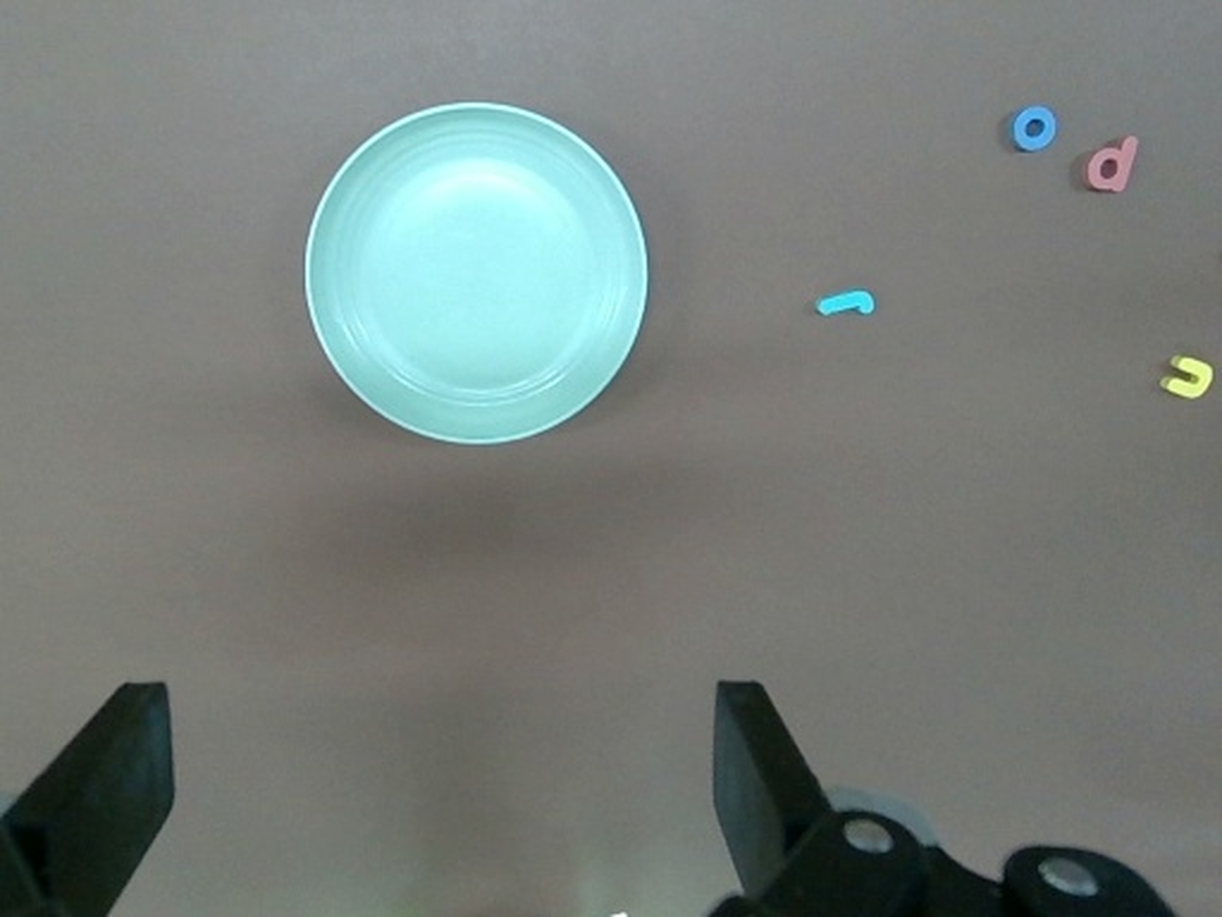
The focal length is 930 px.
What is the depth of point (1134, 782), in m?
0.62
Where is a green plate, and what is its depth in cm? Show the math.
Pixel: (478, 278)
Edges: (306, 273), (645, 273)
Apparent span = 645 - 306 = 339 px
Actual span ≈ 19.5 cm
Distance = focal length × actual span / apparent span = 930 × 19.5 / 339 = 53.5 cm
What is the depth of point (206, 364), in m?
0.57
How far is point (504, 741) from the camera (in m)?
0.62
